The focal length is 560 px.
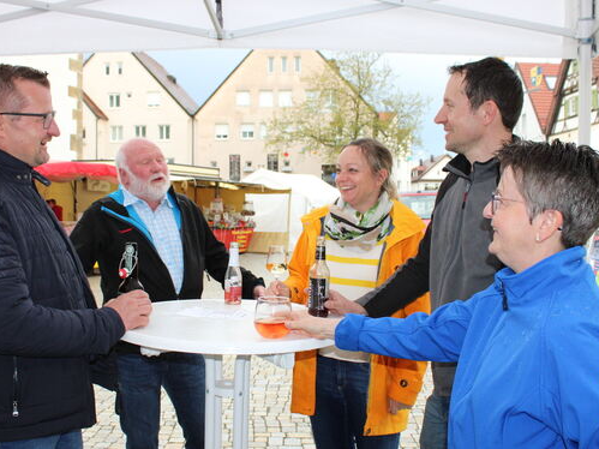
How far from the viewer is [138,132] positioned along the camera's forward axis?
39.2 metres

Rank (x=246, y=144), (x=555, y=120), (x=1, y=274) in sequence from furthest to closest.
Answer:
(x=246, y=144) → (x=555, y=120) → (x=1, y=274)

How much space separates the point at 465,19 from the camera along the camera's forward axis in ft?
11.5

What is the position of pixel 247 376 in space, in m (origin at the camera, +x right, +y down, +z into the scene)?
(-0.20, 0.59, 2.17)

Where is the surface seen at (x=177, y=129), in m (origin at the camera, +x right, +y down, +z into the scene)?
(-8.41, -6.55, 38.11)

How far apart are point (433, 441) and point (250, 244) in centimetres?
1711

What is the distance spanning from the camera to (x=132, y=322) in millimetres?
1944

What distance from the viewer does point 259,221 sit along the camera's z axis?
2018 centimetres

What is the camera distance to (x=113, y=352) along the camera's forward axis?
2.21 m

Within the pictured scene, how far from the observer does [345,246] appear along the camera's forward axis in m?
2.92

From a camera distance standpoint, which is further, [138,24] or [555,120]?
[555,120]

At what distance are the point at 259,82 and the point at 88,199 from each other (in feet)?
81.1

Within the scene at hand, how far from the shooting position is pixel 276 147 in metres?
34.2

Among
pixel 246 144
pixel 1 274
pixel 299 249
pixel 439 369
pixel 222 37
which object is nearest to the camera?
pixel 1 274

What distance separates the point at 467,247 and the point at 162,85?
38591 millimetres

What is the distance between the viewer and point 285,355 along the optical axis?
2.15m

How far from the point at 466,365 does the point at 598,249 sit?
7.73 meters

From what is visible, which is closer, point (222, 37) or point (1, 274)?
point (1, 274)

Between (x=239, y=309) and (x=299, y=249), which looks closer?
(x=239, y=309)

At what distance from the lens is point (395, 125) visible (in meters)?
29.5

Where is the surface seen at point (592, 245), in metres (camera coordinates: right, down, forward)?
(4.30, 0.31, 8.38)

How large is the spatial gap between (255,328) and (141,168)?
1201mm

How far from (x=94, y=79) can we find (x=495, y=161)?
41.9 meters
